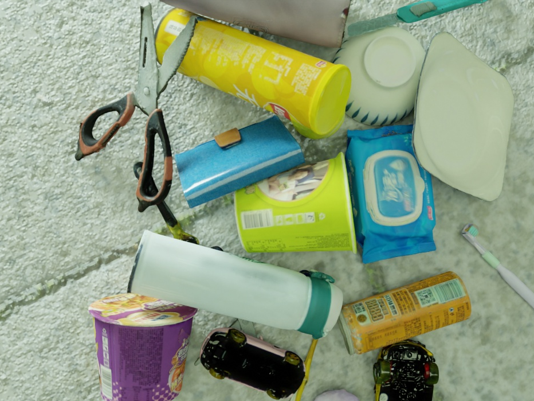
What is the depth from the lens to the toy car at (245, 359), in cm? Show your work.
Edge pixels: (202, 344), (301, 383)
Actual span across the view ≈ 11.9 cm
Apparent span = sqrt((301 - 202)^2 + (383 - 344)^2) = 106 px
Focal length ≈ 530 px
Distance = focal length * actual span / apparent span = 530 * 11.9 / 106 = 59.5 cm
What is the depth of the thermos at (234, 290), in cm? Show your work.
Edge pixels: (135, 259), (339, 315)
Actual span across the view ≈ 22.7 cm
Apparent span = sqrt((339 - 135)^2 + (315 - 259)^2) = 212 px
Distance = focal length * actual span / apparent span = 530 * 22.7 / 212 = 56.8 cm
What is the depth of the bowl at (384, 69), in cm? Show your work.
Edge pixels: (379, 29), (378, 126)
Actual span across the view ≈ 11.1 cm
Apparent span = sqrt((379 - 378)^2 + (126 - 29)^2) = 97 px
Distance = focal length * actual span / apparent span = 530 * 11.1 / 97 = 60.6 cm
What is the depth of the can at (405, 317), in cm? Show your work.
Edge pixels: (342, 333), (467, 292)
Actual span across the view ≈ 15.0 cm
Apparent span = sqrt((467 - 342)^2 + (333 - 292)^2) = 132 px
Distance = focal length * actual span / apparent span = 530 * 15.0 / 132 = 60.2 cm
